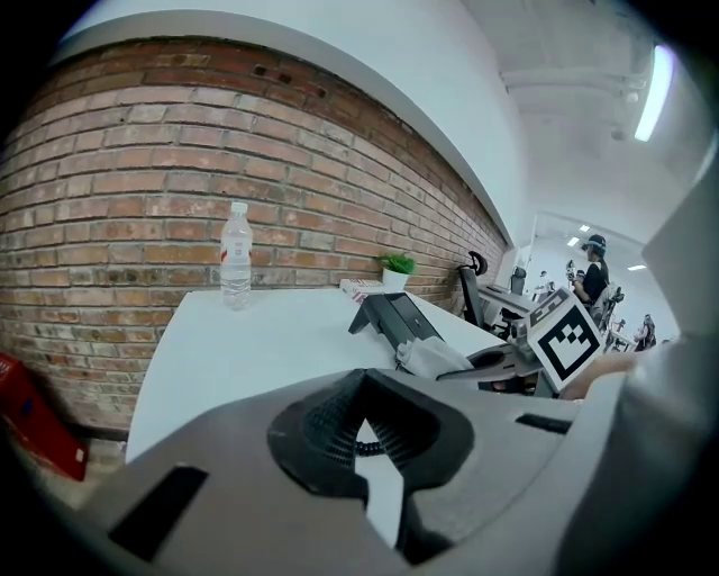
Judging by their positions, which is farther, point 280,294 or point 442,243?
point 442,243

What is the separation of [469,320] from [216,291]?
4.255 feet

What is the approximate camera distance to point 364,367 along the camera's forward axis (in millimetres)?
272

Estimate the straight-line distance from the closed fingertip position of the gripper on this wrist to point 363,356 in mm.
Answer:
203

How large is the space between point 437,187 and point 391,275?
560mm

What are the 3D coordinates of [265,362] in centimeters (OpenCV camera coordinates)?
(-14.6, 11.6, 22.8)

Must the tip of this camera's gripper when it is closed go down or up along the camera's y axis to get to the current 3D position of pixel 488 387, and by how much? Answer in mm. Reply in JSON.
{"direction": "down", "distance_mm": 59}

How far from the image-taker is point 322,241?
534 mm

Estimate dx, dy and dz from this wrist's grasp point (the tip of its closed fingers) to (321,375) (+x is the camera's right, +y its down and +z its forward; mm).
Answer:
(-68, 80, 126)

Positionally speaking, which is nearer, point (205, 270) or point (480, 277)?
point (205, 270)

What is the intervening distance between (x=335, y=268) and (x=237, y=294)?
0.34 meters

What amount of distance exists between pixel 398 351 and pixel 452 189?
1.02 metres

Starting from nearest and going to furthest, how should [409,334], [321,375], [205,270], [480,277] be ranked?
[321,375], [409,334], [205,270], [480,277]

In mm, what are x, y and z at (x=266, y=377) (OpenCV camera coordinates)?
(-132, 127, 204)

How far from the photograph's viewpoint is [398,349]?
25.1cm

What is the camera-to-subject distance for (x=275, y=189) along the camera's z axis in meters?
0.40

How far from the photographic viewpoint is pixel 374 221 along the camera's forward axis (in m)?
0.62

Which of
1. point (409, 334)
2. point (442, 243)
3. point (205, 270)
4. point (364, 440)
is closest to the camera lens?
point (364, 440)

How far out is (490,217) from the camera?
1366 millimetres

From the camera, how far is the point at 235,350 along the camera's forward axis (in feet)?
0.75

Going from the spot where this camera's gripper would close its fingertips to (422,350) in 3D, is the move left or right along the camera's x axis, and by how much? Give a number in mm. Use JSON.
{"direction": "right", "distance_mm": 78}

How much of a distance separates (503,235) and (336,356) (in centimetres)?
239.6

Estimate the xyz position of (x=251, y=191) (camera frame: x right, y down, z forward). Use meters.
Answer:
(-0.286, -0.247, 0.363)

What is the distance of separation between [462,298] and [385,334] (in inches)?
62.33

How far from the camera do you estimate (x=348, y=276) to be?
641 mm

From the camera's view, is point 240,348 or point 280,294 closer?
point 240,348

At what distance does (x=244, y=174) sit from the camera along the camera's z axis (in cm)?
33.7
